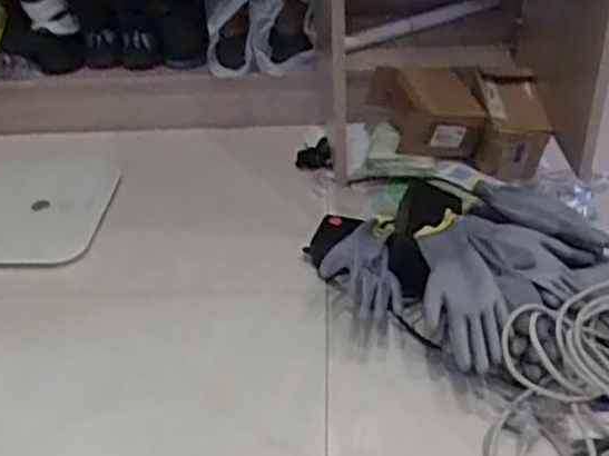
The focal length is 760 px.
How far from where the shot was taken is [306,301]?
114.5cm

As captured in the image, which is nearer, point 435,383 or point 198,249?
point 435,383

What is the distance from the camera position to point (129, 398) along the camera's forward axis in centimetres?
97.8

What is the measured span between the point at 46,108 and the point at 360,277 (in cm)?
85.0

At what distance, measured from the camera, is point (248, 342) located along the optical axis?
1.090m

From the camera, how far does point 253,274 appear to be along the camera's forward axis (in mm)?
1200

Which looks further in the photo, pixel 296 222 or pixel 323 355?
pixel 296 222

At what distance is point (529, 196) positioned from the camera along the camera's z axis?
1.162m

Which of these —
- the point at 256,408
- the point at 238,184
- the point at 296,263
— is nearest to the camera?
the point at 256,408

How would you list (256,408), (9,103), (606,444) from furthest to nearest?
(9,103)
(256,408)
(606,444)

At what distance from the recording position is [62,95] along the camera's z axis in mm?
1532

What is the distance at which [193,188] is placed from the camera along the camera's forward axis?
1354 millimetres

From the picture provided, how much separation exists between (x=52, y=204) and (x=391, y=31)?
0.735 m

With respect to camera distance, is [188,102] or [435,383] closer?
[435,383]

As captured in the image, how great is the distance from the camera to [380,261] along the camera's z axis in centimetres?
108.8

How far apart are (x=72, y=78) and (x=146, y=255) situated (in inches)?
20.02

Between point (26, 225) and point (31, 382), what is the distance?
45.3 cm

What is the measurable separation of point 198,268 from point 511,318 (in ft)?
1.666

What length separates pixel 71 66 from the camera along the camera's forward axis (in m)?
1.503

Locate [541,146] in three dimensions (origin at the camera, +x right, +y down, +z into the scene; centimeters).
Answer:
(38.7, -13.3, 125.7)

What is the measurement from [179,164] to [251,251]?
0.254 metres

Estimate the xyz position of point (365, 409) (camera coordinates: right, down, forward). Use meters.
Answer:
(0.078, 0.234, 0.982)

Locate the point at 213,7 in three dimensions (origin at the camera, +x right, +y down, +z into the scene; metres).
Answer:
(-0.173, -0.420, 1.446)
